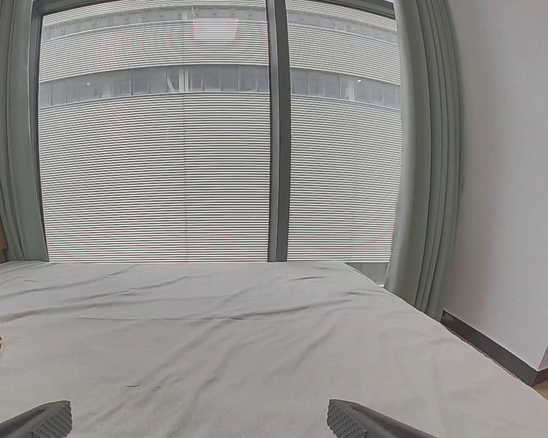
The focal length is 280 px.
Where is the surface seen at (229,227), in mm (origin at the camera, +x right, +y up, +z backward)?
(-256, -48, -1608)

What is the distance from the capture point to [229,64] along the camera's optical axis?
153.2 cm

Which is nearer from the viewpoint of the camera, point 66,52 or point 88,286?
point 88,286

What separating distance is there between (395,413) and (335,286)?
72.1 cm

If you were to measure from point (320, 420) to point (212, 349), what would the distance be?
0.310 m

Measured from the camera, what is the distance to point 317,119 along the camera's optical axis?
1576 millimetres

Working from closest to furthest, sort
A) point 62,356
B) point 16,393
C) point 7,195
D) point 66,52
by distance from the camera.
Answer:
1. point 16,393
2. point 62,356
3. point 7,195
4. point 66,52

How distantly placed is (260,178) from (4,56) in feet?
5.436

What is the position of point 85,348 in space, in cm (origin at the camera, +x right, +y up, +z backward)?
(-45.1, -31.2, -52.3)

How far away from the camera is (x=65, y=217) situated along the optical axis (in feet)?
4.375

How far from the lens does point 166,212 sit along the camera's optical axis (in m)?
1.501

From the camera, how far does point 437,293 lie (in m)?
1.626

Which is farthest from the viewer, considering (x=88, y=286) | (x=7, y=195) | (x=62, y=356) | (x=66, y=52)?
(x=66, y=52)

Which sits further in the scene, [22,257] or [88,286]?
[22,257]

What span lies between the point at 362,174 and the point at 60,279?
1.682 m

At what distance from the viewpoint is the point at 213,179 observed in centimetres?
156.2

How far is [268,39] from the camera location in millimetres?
1567

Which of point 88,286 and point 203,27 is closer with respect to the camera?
point 88,286

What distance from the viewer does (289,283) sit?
1.161 meters

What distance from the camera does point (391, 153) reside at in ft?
5.524

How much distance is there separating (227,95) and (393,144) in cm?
100.3

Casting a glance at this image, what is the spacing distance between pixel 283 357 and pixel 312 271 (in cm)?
76.8

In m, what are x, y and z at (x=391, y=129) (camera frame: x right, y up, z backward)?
(0.715, 0.539, -1.675)
